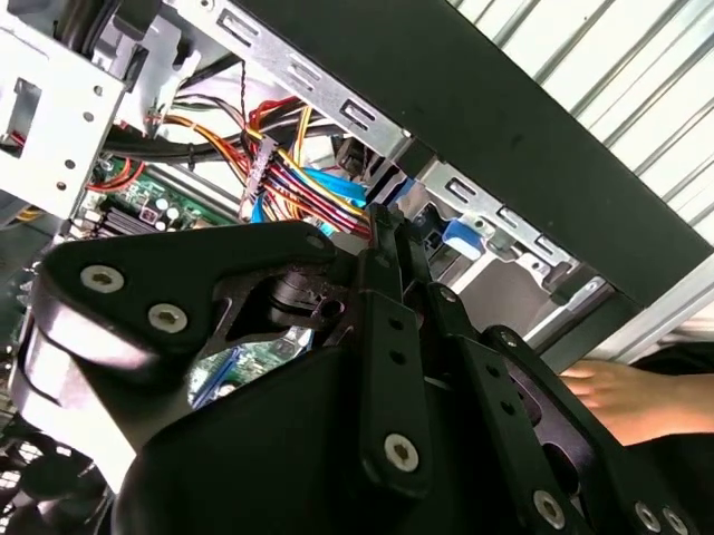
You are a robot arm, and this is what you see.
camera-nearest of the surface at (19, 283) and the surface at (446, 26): surface at (446, 26)
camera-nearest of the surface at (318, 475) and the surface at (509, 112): surface at (318, 475)
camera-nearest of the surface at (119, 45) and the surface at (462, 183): surface at (462, 183)
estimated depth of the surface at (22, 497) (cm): 32.7
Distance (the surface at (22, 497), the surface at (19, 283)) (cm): 16.1
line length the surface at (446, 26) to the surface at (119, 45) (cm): 18.5
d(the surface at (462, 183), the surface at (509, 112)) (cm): 2.9
